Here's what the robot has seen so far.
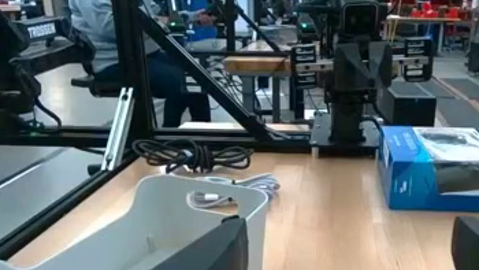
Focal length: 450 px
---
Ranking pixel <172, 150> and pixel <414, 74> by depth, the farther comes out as pixel <172, 150>.
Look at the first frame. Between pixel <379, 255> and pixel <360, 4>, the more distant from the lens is pixel <360, 4>.
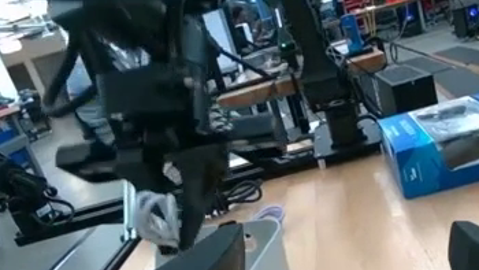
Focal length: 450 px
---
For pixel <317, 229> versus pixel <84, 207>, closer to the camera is pixel <317, 229>.
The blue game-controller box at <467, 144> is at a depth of 50.1 centimetres.
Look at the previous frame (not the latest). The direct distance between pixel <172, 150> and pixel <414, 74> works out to 39.9 centimetres.
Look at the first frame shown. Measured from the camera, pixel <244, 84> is 229.5 centimetres away.
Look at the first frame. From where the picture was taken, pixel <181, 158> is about 71.4 centimetres away.
